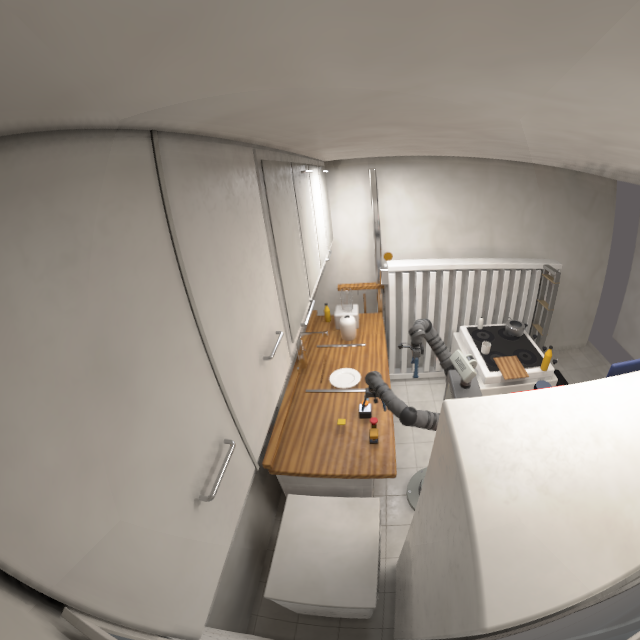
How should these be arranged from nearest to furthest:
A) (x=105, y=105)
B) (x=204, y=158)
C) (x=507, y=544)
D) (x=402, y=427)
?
(x=105, y=105) < (x=507, y=544) < (x=204, y=158) < (x=402, y=427)

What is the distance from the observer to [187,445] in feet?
1.66

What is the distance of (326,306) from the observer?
323.6 centimetres

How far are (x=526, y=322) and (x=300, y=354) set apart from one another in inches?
106.25

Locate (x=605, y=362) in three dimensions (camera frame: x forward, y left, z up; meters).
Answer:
(2.979, -4.345, -0.647)

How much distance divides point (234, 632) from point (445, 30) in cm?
238.8

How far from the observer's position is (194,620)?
1.161 feet

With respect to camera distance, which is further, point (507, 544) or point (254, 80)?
point (507, 544)

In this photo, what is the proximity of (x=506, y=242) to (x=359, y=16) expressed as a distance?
3604 mm

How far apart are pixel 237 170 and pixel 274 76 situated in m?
0.53

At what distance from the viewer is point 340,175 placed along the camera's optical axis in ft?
9.51

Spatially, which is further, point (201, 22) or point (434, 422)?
point (434, 422)

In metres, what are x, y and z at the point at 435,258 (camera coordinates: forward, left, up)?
(3.194, -1.334, 0.710)

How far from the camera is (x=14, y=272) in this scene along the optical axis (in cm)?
19.2

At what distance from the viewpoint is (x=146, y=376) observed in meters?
0.42

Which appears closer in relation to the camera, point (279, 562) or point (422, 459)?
point (279, 562)

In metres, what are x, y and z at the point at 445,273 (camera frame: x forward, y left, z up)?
(2.834, -1.290, 0.478)

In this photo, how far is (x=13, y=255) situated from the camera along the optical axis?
0.19m

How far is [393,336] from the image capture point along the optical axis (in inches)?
128.64

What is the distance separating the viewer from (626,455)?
42.7cm

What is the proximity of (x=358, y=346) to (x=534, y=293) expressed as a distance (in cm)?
215.6

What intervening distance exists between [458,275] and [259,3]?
3.09m

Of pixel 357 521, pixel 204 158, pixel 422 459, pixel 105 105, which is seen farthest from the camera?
pixel 422 459
